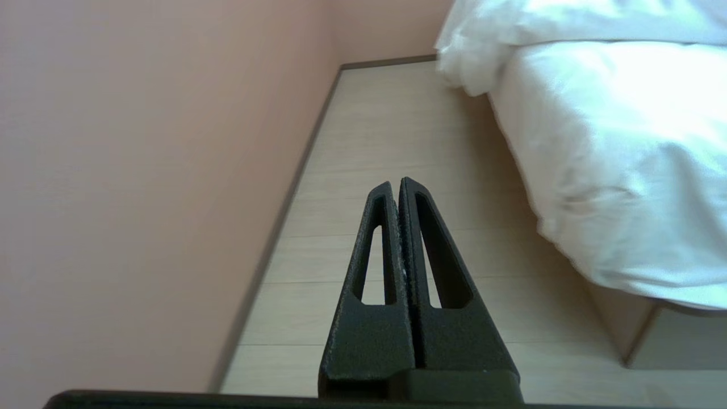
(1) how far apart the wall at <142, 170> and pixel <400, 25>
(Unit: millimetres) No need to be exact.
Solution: around 2199 mm
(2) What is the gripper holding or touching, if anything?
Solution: Nothing; its jaws are empty.
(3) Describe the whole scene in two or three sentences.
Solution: The view looks across a light-coloured floor in a room with plain pinkish walls and a dark strip along their base. White, rumpled bedding hangs over a low base on the right. A black two-fingered gripper with slotted, tapered fingers reaches in from the bottom, closed and empty.
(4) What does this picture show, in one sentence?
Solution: A closed black gripper points out over a pale floor between a pinkish wall and what looks like a bed with white bedding.
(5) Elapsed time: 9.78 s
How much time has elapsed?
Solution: The elapsed time is 9.78 s.
